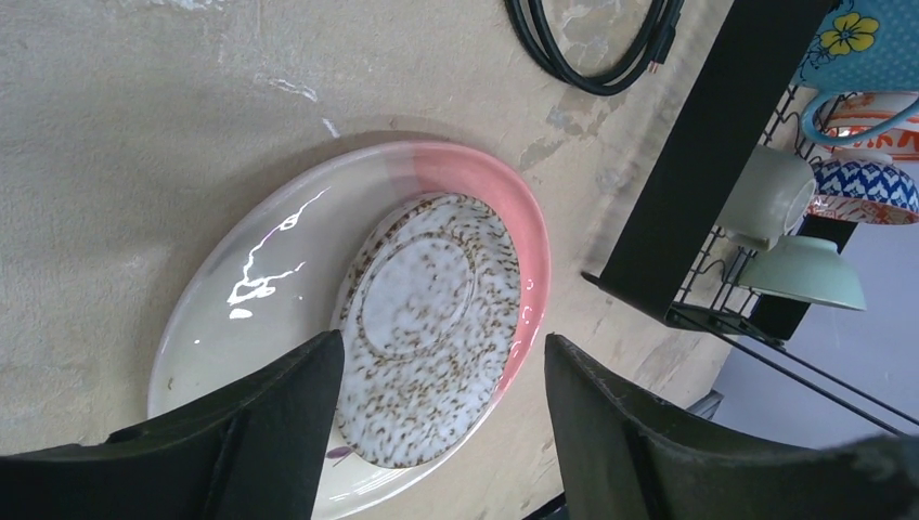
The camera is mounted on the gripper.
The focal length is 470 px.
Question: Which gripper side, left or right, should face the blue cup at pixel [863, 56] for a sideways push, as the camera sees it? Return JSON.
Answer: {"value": "right"}

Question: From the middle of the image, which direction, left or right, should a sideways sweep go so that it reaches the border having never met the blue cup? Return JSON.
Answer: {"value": "left"}

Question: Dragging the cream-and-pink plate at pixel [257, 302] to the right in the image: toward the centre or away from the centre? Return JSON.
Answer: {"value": "toward the centre"}

